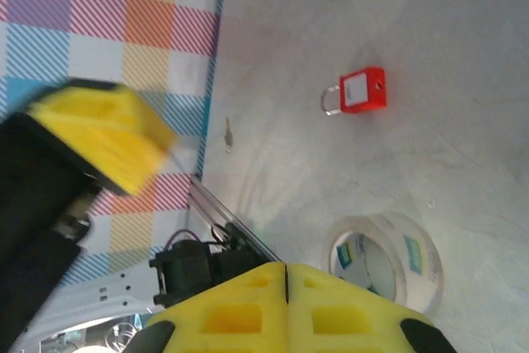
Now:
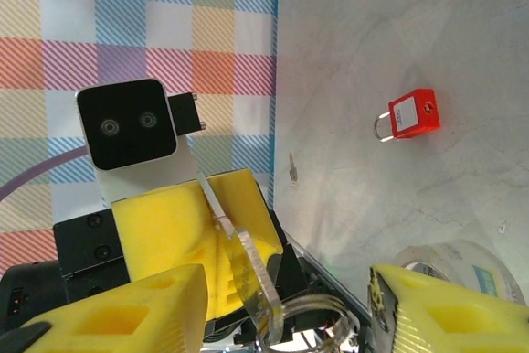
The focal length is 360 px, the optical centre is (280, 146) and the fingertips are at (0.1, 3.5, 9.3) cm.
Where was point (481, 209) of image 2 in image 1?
[415, 186]
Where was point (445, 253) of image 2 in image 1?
[380, 223]
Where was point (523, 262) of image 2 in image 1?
[445, 234]
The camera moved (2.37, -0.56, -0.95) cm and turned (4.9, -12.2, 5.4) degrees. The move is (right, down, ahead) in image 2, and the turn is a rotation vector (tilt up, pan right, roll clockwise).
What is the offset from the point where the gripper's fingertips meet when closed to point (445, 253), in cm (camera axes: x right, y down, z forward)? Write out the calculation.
In image 1: (380, 223)
Lens distortion: small
Without the rotation = (380, 223) rotated by (-4.9, 12.2, -5.4) degrees = (482, 250)
Shift in x = 482 - 445 = 37 px
Pixels from centre = 482 - 280 = 202 px
Depth = (focal length * move right - pixels from centre * move ahead) / shift = (360 * 2.37 - 202 * (-0.95)) / 37 = (853.2 - (-191.9)) / 37 = 1045.1 / 37 = 28.2 cm
Right of the camera = (x - centre x) * depth / focal length = (445 - 280) * 28.2 / 360 = 12.9 cm
Down from the camera = (y - centre y) * depth / focal length = (253 - 146) * 28.2 / 360 = 8.4 cm
Offset = (right, down, depth) - fingertips = (12.9, 8.4, 28.2) - (0.1, 3.5, 9.3) = (12.8, 4.9, 18.9) cm
Would the fingertips close on that exact spot? no
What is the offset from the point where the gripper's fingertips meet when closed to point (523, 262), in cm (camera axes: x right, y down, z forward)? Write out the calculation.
In image 1: (445, 234)
Lens distortion: small
Without the rotation = (445, 234) rotated by (-4.9, 12.2, -5.4) degrees = (567, 260)
Shift in x = 567 - 523 = 44 px
Pixels from centre = 567 - 280 = 287 px
Depth = (focal length * move right - pixels from centre * move ahead) / shift = (360 * 2.37 - 287 * (-0.95)) / 44 = (853.2 - (-272.65)) / 44 = 1125.85 / 44 = 25.6 cm
Right of the camera: about 17.5 cm
Down from the camera: about 8.4 cm
Offset = (right, down, depth) - fingertips = (17.5, 8.4, 25.6) - (0.1, 3.5, 9.3) = (17.4, 4.9, 16.3) cm
Would the fingertips close on that exact spot? no
